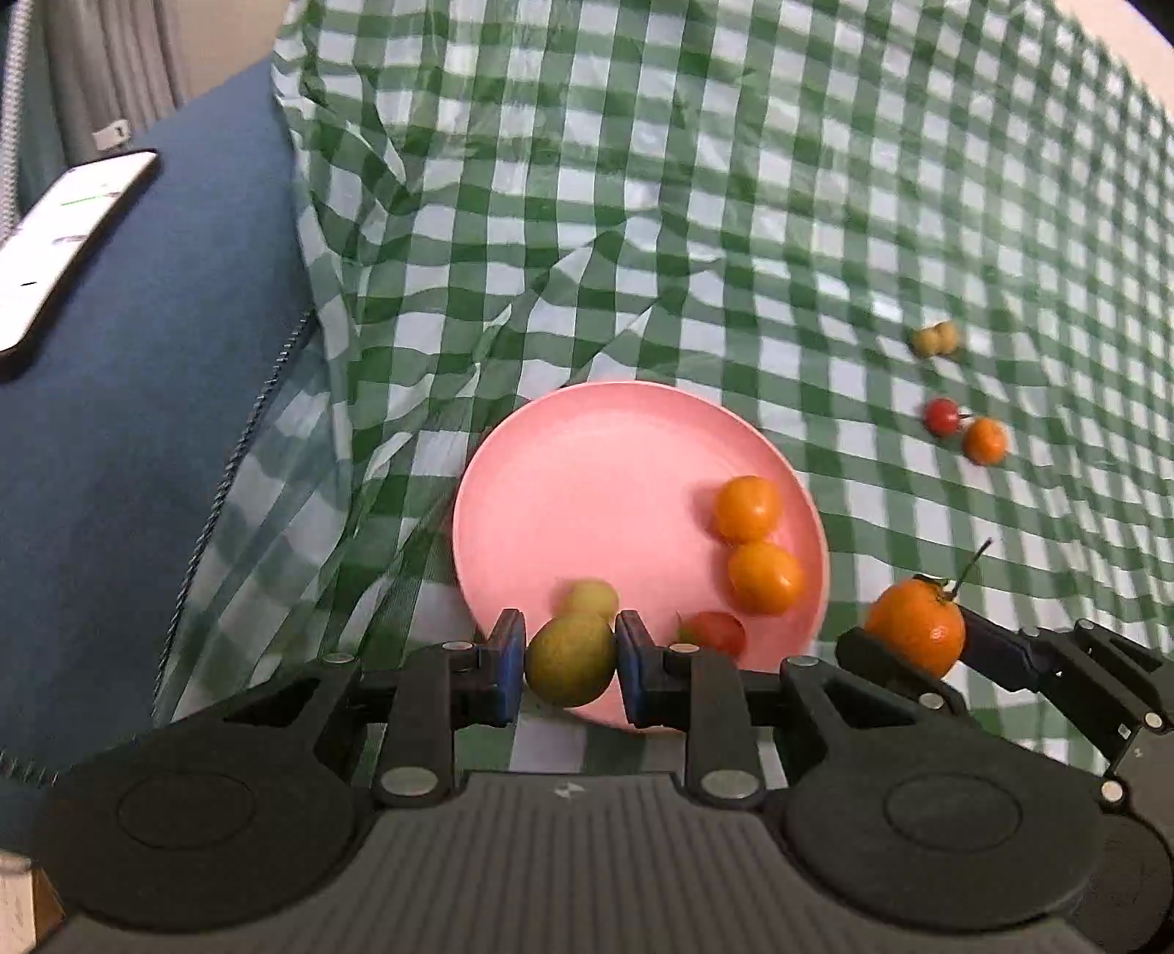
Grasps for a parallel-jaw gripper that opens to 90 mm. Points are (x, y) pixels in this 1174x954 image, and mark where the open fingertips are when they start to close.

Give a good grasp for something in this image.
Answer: [[908, 340], [957, 353]]

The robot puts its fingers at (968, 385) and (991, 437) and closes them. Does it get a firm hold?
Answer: No

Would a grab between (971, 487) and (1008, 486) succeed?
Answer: No

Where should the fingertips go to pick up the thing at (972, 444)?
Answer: [[960, 412], [999, 482]]

